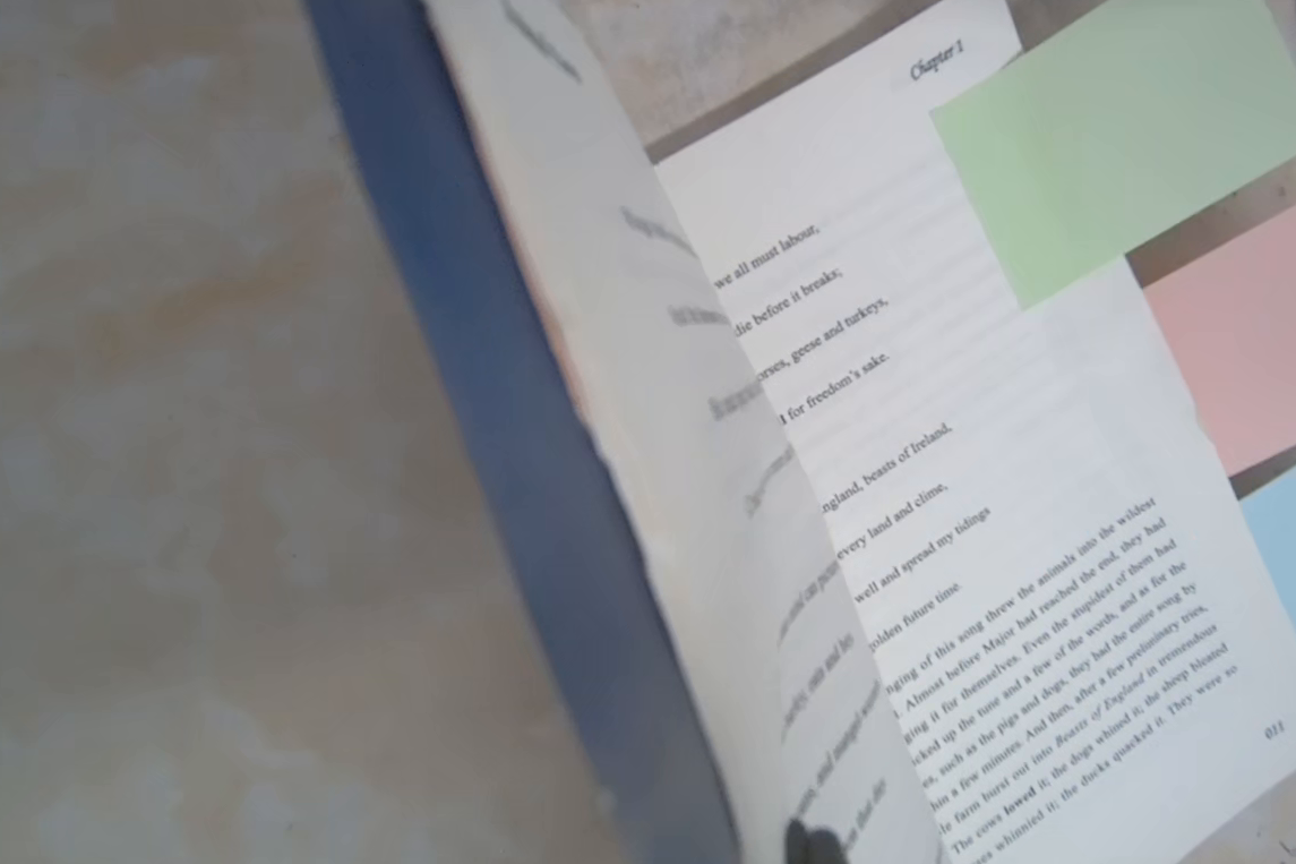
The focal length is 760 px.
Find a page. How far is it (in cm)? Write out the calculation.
Location: (1092, 667)
Opposite edges: (819, 76), (1173, 863)
Apparent size = √((1173 − 819)² + (863 − 76)²) = 863 px
Physical size ≈ 20.8 cm
Depth = focal length × physical size / apparent size = 760 × 20.8 / 863 = 18.3 cm
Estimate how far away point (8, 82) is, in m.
0.151
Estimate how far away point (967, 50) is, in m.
0.188
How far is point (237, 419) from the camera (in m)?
0.159
